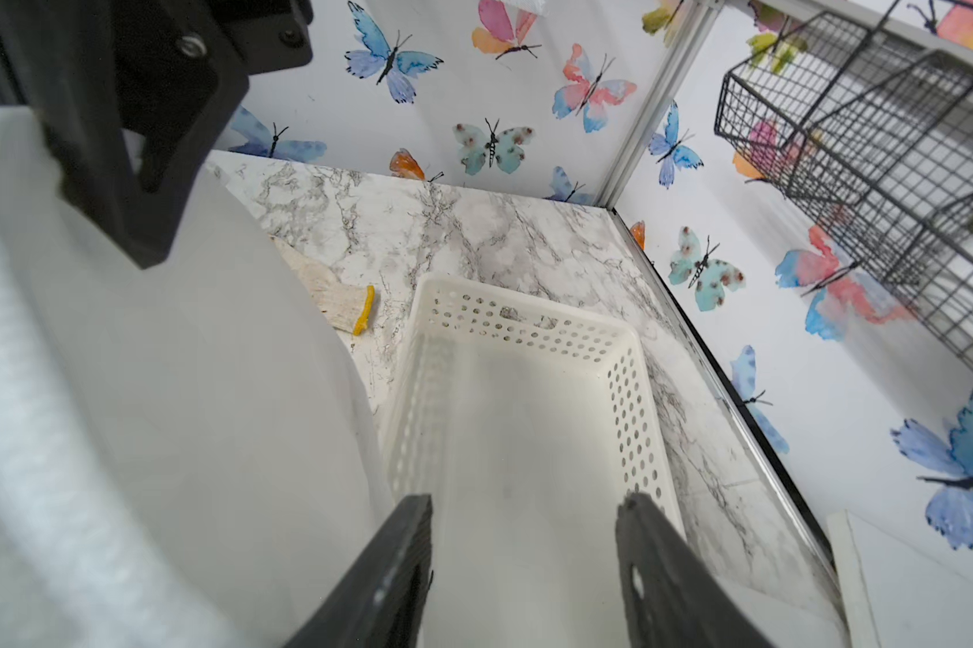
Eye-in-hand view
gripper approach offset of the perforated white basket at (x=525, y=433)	243 mm.
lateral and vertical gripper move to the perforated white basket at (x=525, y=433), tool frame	9 mm right, 211 mm down.
